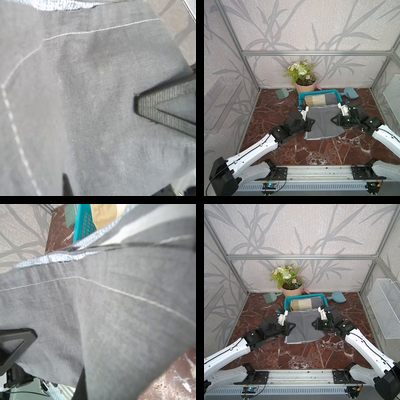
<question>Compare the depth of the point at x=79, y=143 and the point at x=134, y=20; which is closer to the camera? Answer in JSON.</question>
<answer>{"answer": "point at x=79, y=143"}</answer>
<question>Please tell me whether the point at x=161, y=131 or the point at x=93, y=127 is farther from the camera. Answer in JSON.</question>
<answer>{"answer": "point at x=161, y=131"}</answer>
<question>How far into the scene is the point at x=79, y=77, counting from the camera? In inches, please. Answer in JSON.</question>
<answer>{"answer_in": 5.9}</answer>
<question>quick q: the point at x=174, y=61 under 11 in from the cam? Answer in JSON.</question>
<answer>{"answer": true}</answer>
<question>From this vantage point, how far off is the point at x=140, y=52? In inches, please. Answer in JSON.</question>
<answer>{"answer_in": 7.1}</answer>
